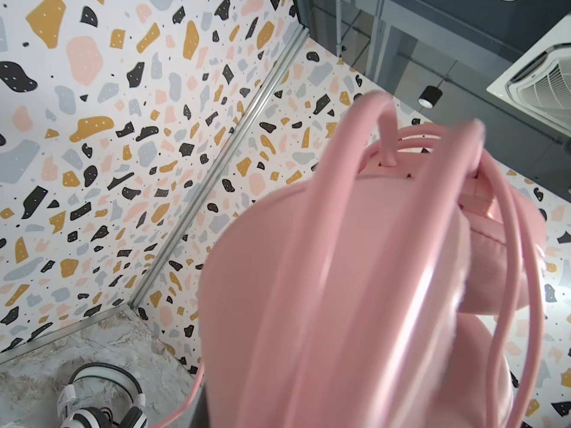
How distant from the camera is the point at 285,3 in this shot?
0.704 m

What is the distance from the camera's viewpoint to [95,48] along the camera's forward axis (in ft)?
1.201

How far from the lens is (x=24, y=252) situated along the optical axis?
0.442 metres

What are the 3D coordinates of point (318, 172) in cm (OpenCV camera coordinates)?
(0.7, -0.9, 7.2)

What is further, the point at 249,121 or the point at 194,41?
the point at 249,121

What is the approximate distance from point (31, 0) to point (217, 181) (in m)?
0.618

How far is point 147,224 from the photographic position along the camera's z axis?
73.1 centimetres

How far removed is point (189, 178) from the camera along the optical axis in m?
0.784

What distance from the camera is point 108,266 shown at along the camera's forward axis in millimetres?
689

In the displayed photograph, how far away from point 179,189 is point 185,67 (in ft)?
1.065

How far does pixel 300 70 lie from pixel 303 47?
0.197 feet

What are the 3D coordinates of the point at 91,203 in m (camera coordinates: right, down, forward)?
(-0.383, -0.018, 0.517)

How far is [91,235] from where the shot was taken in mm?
567

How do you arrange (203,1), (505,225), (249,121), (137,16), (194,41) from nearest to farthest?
1. (505,225)
2. (137,16)
3. (203,1)
4. (194,41)
5. (249,121)

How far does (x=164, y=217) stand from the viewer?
0.790m

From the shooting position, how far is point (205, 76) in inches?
23.69

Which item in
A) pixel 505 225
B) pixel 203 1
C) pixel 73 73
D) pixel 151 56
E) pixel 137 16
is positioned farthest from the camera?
pixel 203 1

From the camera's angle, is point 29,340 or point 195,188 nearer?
point 29,340

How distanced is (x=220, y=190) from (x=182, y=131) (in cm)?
26.9

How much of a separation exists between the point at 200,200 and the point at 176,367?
46.2 centimetres

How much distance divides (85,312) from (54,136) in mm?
533

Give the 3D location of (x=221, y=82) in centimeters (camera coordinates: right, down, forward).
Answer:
(-15.4, -28.8, 66.1)

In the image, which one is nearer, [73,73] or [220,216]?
[73,73]
